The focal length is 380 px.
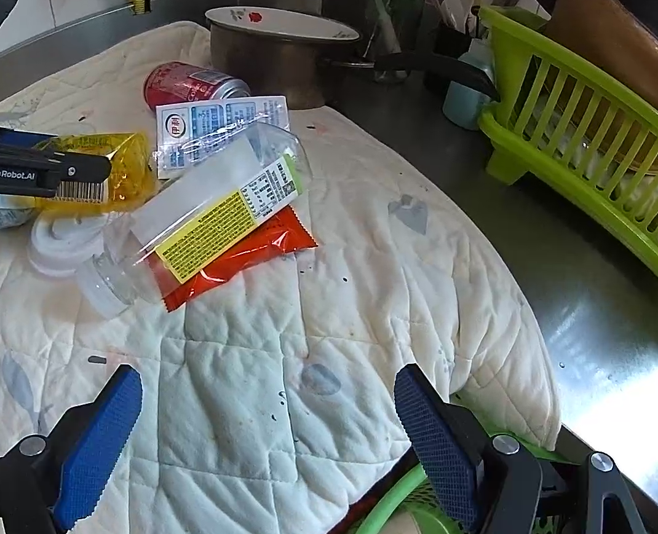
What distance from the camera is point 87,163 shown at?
19.0 centimetres

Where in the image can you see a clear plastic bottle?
(199,214)

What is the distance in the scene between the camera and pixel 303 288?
0.828 ft

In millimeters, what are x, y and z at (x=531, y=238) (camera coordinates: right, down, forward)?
(205, -28, 342)

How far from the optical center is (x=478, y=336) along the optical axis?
24.6 centimetres

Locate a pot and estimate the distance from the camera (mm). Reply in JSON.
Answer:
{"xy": [273, 54], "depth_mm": 345}

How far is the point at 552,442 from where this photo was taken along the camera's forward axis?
0.233 m

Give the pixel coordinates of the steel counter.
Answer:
(605, 356)

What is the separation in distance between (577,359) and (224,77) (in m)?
0.396

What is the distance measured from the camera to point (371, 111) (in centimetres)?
44.8

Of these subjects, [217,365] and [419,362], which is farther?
[419,362]

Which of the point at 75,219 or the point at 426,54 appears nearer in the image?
the point at 75,219

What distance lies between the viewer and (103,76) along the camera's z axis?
1.245 ft

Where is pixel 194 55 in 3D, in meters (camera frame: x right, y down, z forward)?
(-0.184, -0.310, 0.463)

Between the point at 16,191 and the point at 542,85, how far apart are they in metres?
0.415

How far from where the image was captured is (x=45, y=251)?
0.712 feet

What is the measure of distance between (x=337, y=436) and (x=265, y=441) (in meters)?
0.040

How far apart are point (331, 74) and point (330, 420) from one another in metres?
0.355

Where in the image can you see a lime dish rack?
(623, 177)

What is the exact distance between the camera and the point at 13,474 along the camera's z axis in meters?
0.050

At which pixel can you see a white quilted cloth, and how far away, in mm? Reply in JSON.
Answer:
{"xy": [242, 405], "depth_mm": 192}

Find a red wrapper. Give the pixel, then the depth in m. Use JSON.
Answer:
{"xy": [242, 257], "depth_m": 0.241}

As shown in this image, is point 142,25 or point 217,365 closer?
point 217,365
